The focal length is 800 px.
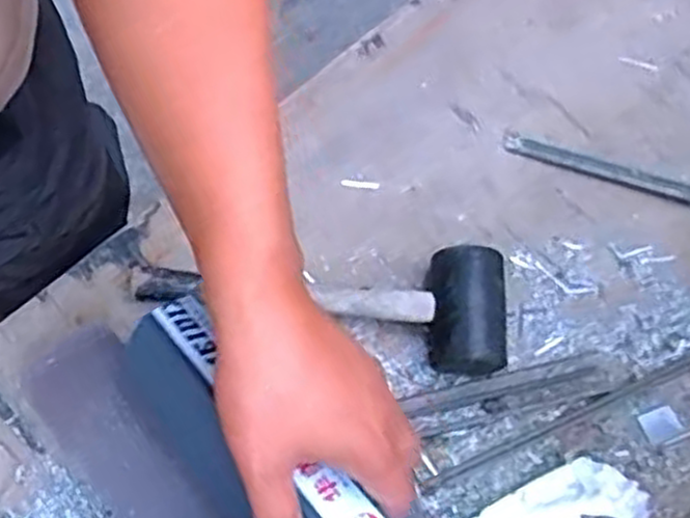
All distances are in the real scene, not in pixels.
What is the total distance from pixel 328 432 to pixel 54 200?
363 millimetres

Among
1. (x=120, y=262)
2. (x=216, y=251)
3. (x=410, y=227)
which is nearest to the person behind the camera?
(x=216, y=251)

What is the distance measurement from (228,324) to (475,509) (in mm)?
353

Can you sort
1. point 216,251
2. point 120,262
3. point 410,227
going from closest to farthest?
point 216,251
point 120,262
point 410,227

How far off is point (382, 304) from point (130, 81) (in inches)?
13.56

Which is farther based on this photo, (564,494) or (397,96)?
(397,96)

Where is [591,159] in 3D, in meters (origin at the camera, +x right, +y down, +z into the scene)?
(0.213, -0.087, 0.778)

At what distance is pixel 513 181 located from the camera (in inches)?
30.18

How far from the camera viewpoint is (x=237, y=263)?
39.3 cm

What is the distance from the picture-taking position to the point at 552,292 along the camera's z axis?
74.0 centimetres

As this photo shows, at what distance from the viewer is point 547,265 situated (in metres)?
0.74

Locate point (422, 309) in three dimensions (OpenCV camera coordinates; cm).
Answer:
(6.0, 4.2, 67.7)

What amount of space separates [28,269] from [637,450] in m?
0.55

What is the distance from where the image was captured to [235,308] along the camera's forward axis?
39.6 cm

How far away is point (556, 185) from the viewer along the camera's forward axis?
0.77 metres

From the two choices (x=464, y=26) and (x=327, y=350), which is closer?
(x=327, y=350)

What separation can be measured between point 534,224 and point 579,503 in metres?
0.24

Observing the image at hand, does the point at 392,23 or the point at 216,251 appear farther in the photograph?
the point at 392,23

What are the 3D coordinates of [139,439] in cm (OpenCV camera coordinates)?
(-14.5, 12.8, 54.6)

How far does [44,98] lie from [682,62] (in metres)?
0.58

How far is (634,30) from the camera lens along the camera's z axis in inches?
32.67

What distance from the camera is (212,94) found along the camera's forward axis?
37.8cm

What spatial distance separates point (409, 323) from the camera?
705mm
